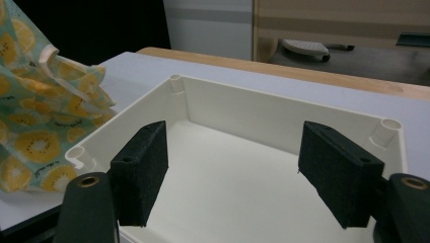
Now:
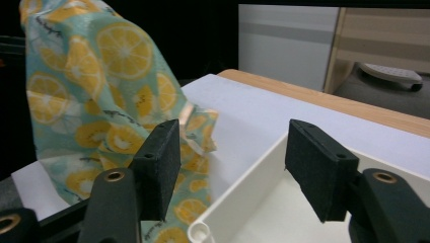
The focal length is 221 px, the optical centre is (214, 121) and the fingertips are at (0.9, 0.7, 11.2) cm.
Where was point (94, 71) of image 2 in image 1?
out of view
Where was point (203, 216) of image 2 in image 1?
[82, 141]
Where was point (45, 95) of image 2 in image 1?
out of view
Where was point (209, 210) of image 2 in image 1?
[89, 135]
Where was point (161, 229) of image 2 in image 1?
[53, 167]
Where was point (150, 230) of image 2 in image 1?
[40, 169]
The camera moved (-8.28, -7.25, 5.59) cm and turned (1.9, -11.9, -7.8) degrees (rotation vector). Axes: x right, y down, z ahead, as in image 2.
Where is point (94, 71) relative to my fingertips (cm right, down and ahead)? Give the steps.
In image 1: out of view, so can't triangulate
Depth ~ 18.4 cm
Right of the camera = (x - centre x) * depth / focal length = (94 - 214) * 18.4 / 221 = -10.0 cm
Down from the camera = (y - centre y) * depth / focal length = (71 - 121) * 18.4 / 221 = -4.2 cm
From the fingertips = (right, down, depth) - fingertips = (-10.0, -4.2, 18.4) - (0.9, 0.7, 11.2) = (-10.9, -4.9, 7.2) cm
Between the fingers? no
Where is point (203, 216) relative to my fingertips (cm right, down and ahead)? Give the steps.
In image 1: (82, 141)
Lens distortion: small
Without the rotation = (82, 141) rotated by (-1.9, 11.9, 7.8) degrees = (136, 133)
Parallax in y = 133 - 216 = -83 px
Pixels from centre = 133 - 121 = 12 px
Depth = (focal length * move down - pixels from centre * move ahead) / parallax = (221 * (-7.25) - 12 * 5.59) / (-83) = (-1602.25 - 67.08) / (-83) = -1669.33 / (-83) = 20.1 cm
Right of the camera = (x - centre x) * depth / focal length = (203 - 214) * 20.1 / 221 = -1.0 cm
Down from the camera = (y - centre y) * depth / focal length = (216 - 121) * 20.1 / 221 = 8.6 cm
From the fingertips = (right, down, depth) - fingertips = (-1.0, 8.6, 20.1) - (0.9, 0.7, 11.2) = (-1.9, 7.9, 8.9) cm
Between the fingers? no
